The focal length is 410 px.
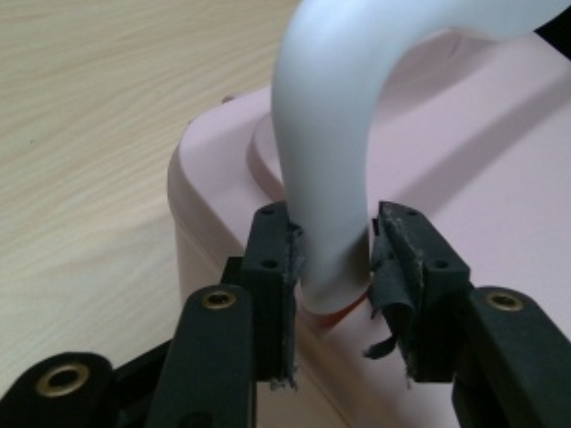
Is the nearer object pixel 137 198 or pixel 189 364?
pixel 189 364

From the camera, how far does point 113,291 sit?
0.250 metres

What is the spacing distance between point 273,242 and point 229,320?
21 millimetres

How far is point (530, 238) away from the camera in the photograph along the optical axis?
0.407ft

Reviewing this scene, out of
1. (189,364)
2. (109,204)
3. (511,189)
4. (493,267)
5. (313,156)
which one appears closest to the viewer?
(189,364)

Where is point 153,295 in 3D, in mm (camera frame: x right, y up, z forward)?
(-80, -50, 253)

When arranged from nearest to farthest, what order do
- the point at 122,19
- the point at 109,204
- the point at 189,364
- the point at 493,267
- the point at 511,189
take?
the point at 189,364 < the point at 493,267 < the point at 511,189 < the point at 109,204 < the point at 122,19

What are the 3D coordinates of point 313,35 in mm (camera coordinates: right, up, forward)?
(5, 31, 71)

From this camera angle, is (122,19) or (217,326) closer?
(217,326)

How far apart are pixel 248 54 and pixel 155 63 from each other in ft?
0.286

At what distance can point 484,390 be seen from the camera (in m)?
0.065

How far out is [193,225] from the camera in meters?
0.126

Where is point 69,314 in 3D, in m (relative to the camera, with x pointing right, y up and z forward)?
(-0.123, -0.057, 0.238)

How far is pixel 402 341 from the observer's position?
7.8 cm

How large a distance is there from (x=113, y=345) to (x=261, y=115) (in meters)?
0.159

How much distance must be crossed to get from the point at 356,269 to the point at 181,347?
4.5 centimetres

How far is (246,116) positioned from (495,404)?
0.124 meters

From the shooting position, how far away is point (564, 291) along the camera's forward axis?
0.114 m

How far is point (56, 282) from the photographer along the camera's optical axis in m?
0.246

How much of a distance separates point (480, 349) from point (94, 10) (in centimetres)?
43.7

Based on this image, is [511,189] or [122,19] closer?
[511,189]

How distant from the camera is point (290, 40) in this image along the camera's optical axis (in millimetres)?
73

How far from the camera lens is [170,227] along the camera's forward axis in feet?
0.920
